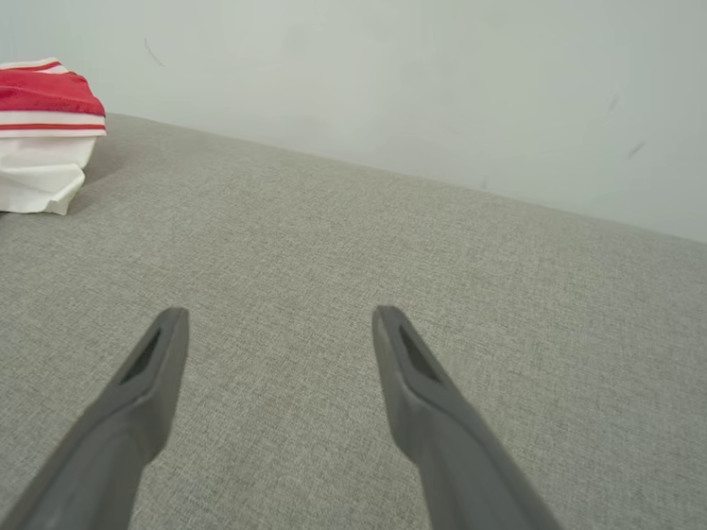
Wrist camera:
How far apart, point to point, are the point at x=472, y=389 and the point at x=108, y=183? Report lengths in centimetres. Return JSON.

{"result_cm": 27.7}

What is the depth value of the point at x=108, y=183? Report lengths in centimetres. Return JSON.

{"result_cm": 31.7}

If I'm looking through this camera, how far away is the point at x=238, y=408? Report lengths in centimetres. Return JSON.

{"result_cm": 17.9}

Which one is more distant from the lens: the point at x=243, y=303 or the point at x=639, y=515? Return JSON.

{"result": "point at x=243, y=303"}

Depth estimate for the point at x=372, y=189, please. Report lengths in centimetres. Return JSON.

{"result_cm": 34.4}

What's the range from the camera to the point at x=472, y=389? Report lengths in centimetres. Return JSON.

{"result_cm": 19.6}

